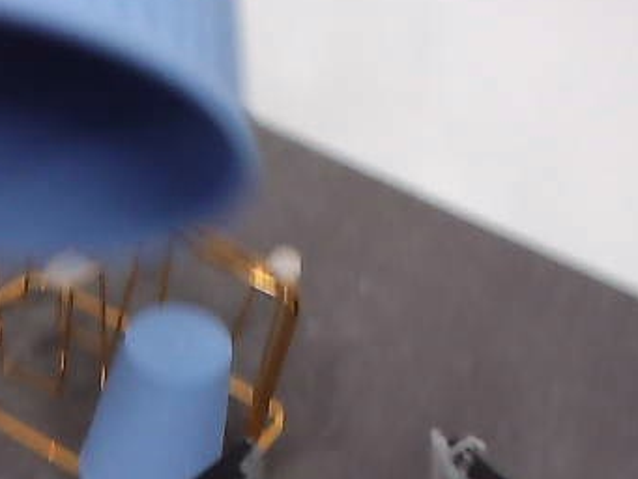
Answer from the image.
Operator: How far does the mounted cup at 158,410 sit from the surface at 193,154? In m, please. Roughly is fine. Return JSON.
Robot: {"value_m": 0.30}
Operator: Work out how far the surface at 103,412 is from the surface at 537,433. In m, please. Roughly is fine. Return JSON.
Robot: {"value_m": 0.37}
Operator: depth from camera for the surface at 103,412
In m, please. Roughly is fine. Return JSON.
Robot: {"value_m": 0.46}
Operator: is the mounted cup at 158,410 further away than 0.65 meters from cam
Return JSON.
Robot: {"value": false}
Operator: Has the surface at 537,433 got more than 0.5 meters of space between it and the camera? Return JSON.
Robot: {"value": true}
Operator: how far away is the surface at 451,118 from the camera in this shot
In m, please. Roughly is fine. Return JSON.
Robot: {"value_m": 0.85}
